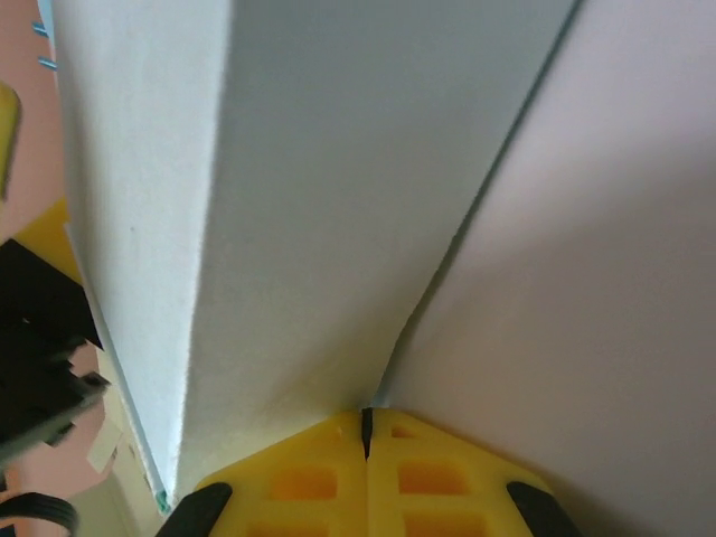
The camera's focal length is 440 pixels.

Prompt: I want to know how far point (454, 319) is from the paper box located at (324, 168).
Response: Roughly 4.0 centimeters.

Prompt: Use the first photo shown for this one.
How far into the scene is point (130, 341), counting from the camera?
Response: Close to 9.9 centimeters.

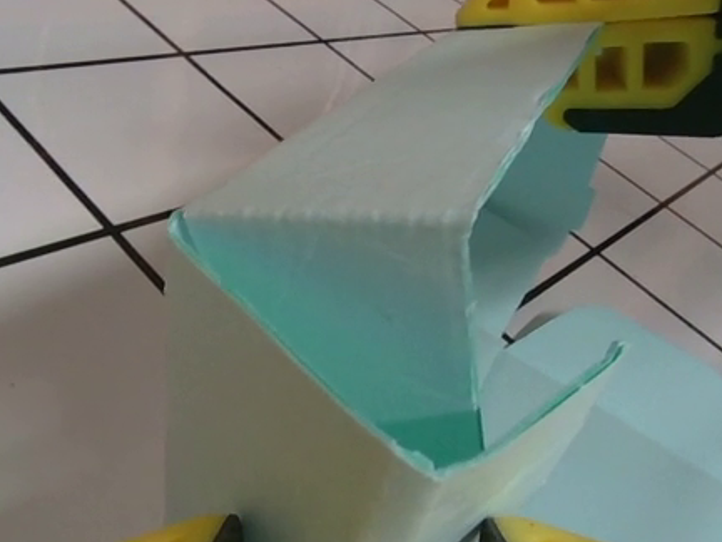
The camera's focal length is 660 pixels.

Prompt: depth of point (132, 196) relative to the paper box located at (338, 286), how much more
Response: 16.3 centimeters behind.

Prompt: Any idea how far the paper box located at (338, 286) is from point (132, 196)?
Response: Around 18.3 centimeters, point to point.

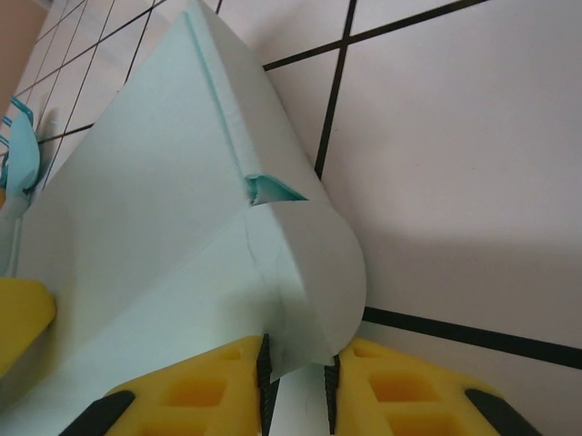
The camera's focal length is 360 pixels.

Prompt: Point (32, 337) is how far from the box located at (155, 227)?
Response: About 5.8 centimeters apart.

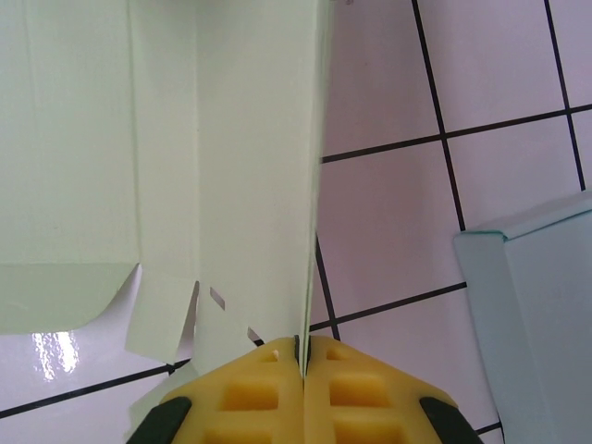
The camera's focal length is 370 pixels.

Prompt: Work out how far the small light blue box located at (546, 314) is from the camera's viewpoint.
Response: Looks like 20.5 centimeters.

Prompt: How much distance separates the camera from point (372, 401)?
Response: 7.1 centimeters or so.

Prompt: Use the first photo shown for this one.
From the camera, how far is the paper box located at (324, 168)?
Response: Its depth is about 5.1 centimeters.

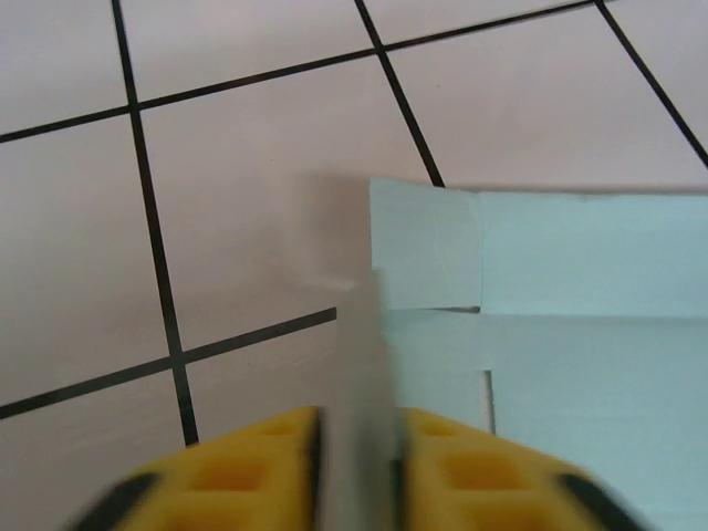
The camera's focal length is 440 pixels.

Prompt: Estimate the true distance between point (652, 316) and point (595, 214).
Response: Somewhere around 3.9 centimeters.

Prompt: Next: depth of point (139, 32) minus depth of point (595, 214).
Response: Point (139, 32) is farther by 2.6 centimeters.

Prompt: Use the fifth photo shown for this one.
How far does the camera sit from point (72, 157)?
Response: It's about 15.9 centimeters away.

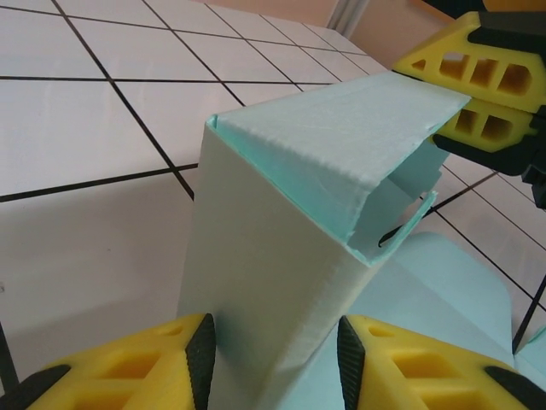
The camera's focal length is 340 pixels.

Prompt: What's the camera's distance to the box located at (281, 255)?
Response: Looks like 6.8 centimeters.

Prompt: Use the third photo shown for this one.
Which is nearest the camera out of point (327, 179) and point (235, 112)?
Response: Point (235, 112) is closest.

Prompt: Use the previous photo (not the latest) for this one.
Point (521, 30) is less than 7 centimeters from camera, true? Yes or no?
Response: no

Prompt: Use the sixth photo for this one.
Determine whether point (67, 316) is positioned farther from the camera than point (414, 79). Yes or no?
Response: no

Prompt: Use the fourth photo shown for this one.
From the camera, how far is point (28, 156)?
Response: 19.2 centimeters.

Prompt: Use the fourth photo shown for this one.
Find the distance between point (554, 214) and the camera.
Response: 20.9 centimeters or so.

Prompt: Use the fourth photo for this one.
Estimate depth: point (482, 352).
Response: Point (482, 352) sits about 24.2 centimeters away.

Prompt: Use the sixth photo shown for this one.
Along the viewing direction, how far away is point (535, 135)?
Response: Roughly 13.2 centimeters from the viewpoint.

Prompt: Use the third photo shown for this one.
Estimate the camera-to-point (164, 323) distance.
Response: The depth is 10.3 centimeters.

